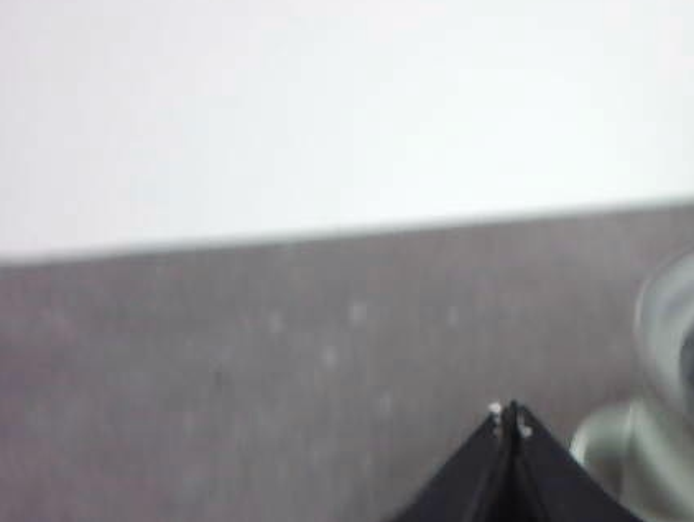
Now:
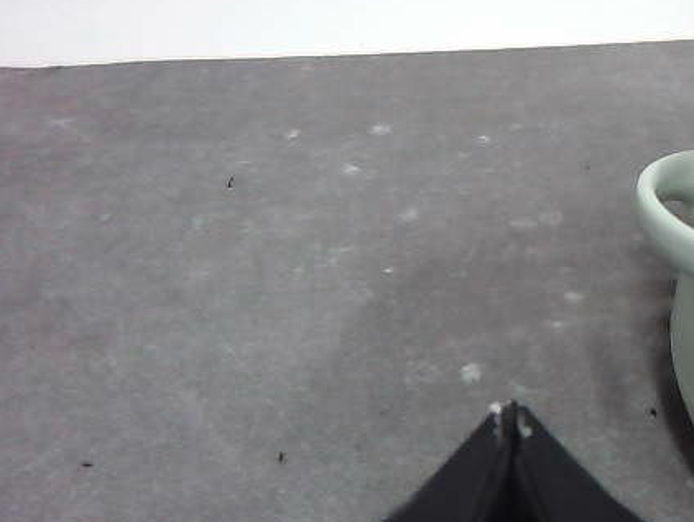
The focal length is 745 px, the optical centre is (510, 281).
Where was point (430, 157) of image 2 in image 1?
[403, 341]
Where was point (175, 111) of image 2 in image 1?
[166, 301]
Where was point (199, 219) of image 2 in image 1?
[190, 420]
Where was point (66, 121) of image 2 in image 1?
[63, 317]
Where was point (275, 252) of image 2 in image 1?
[261, 453]
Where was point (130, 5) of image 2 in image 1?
[125, 201]
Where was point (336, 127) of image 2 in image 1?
[317, 313]
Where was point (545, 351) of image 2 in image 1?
out of view
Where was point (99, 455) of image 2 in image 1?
out of view
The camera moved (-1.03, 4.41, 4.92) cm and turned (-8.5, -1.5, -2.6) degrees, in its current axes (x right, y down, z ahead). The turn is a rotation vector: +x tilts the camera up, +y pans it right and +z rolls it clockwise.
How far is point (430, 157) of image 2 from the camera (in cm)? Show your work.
Same point in image 1: (403, 341)
Lens distortion: small
Corrected for the turn = (403, 341) rotated by (8.5, 1.5, 2.6) degrees = (423, 226)
Shift in y = 226 - 157 = 69 px
Pixels from centre = 226 - 281 = -55 px
Depth = (focal length · move down - pixels from centre · move ahead) / shift = (745 · 4.41 - (-55) · 4.92) / 69 = (3285.45 - (-270.6)) / 69 = 3556.05 / 69 = 51.5 cm
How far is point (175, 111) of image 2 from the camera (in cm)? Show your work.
Same point in image 1: (166, 301)
Lens distortion: small
Corrected for the turn = (166, 301) rotated by (8.5, 1.5, 2.6) degrees = (189, 175)
Shift in y = 175 - 111 = 64 px
Pixels from centre = 175 - 281 = -106 px
Depth = (focal length · move down - pixels from centre · move ahead) / shift = (745 · 4.41 - (-106) · 4.92) / 64 = (3285.45 - (-521.52)) / 64 = 3806.97 / 64 = 59.5 cm
